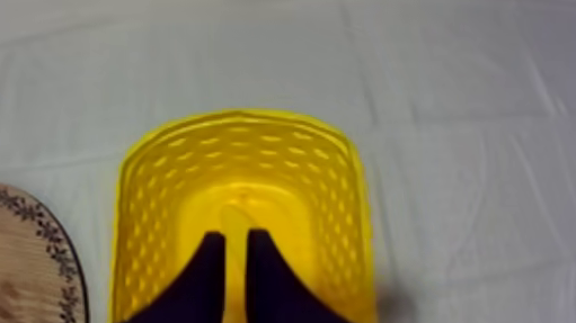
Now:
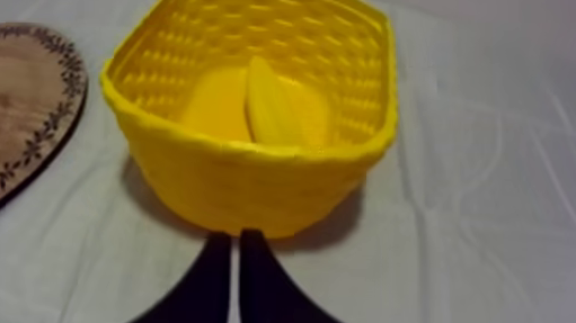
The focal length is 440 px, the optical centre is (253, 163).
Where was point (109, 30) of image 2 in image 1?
[65, 161]
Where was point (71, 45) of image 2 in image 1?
[39, 207]
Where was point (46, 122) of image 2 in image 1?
[62, 314]
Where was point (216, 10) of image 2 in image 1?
[167, 161]
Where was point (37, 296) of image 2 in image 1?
out of view
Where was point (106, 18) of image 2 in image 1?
[54, 142]
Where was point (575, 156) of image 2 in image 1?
[560, 154]
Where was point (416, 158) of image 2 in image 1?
[401, 234]
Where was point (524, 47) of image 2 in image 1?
[495, 1]
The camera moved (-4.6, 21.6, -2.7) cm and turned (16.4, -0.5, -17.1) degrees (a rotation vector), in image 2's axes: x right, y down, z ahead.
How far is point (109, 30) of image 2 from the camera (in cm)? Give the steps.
Same point in image 1: (65, 161)
Lens distortion: too large to triangulate
Depth ≈ 46.7 cm
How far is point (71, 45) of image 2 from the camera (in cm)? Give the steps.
Same point in image 1: (39, 207)
Lens distortion: too large to triangulate
Depth ≈ 42.2 cm
